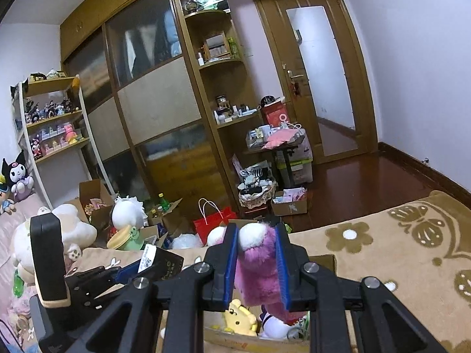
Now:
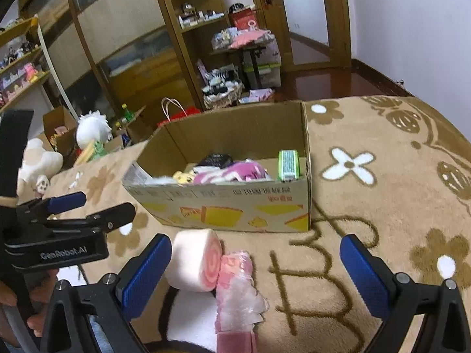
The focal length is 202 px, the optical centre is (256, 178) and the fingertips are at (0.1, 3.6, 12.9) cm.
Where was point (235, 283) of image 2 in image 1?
out of view
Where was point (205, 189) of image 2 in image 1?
[250, 338]
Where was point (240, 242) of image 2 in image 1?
out of view
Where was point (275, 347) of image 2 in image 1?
out of view
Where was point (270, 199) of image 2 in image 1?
[302, 346]
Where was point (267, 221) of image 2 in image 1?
[297, 352]
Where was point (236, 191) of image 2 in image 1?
[276, 341]
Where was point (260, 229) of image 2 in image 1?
out of view
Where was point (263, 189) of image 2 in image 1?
[297, 343]
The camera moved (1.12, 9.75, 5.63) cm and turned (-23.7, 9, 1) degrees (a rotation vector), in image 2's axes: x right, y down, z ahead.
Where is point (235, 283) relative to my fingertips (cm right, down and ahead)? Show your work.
Match in image 1: out of view, so can't triangulate
Depth: about 19.7 cm
Right of the camera: about -2.3 cm
Down from the camera: about 11.5 cm
From the fingertips = (right, down, depth) - fingertips = (-2.3, 11.5, 19.7) - (0.1, 3.6, 12.9) = (-2.4, 7.9, 6.8) cm
If I closed now, would that point be between the fingertips? no
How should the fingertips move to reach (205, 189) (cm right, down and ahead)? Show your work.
Match in image 1: (250, 338)
Lens distortion: too large to triangulate
Depth: about 20.1 cm
Right of the camera = (x - centre x) * depth / focal length = (205 - 256) * 20.1 / 202 = -5.1 cm
Down from the camera = (y - centre y) * depth / focal length = (189 - 178) * 20.1 / 202 = 1.1 cm
From the fingertips = (right, down, depth) - fingertips = (-5.1, 1.1, 20.1) - (0.1, 3.6, 12.9) = (-5.2, -2.5, 7.2) cm
If I closed now, would that point be between the fingertips? no
